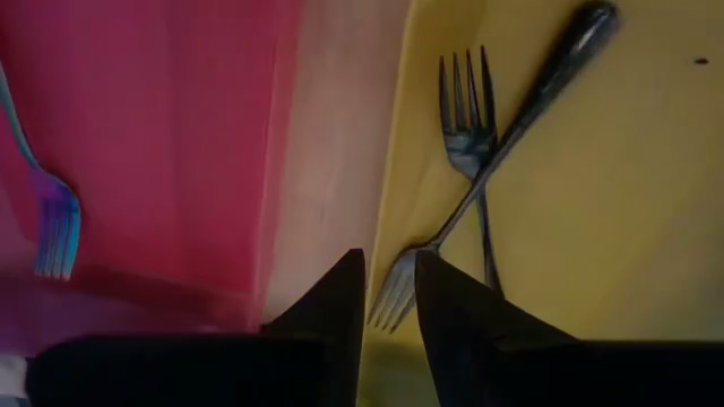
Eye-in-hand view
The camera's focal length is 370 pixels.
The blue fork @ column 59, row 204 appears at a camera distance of 22.2 cm.
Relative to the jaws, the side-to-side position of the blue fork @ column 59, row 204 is 19.7 cm left.
